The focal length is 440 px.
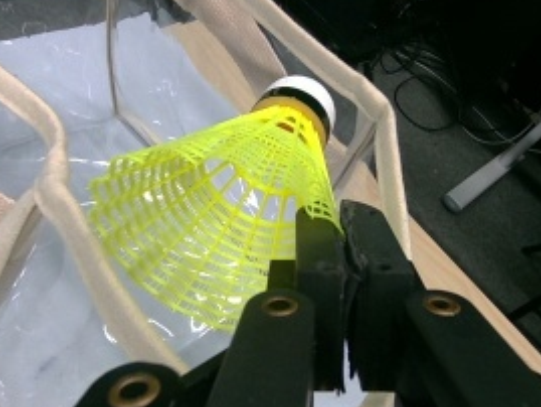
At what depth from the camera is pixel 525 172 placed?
1.547 metres

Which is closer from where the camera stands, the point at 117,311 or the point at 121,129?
the point at 117,311

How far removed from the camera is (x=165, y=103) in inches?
15.51

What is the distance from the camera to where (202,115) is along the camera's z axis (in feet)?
1.323

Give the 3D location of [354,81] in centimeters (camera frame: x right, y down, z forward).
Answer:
(3.0, -4.3, 15.5)

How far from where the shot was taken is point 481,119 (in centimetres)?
160.7

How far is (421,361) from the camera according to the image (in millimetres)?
63

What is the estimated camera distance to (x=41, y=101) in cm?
14.5

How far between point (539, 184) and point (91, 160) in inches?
64.59

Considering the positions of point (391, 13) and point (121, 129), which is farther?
point (391, 13)

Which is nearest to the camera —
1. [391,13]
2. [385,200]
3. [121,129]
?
[385,200]

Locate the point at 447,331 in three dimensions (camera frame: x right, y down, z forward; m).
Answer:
(0.026, 0.019, 0.063)

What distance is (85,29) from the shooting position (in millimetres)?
413

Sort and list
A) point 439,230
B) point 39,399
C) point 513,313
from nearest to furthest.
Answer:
point 39,399 → point 513,313 → point 439,230

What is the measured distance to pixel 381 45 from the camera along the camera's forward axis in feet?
5.227

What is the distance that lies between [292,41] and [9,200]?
114mm

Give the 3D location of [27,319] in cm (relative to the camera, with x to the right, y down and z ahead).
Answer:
(-14.7, 7.0, 27.2)

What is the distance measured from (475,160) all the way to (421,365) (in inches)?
63.58

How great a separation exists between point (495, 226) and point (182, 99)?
125.1 centimetres

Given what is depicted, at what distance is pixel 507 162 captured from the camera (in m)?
1.464

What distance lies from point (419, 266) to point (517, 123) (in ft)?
5.074

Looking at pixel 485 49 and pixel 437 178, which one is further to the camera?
pixel 485 49

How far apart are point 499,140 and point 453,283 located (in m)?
1.383
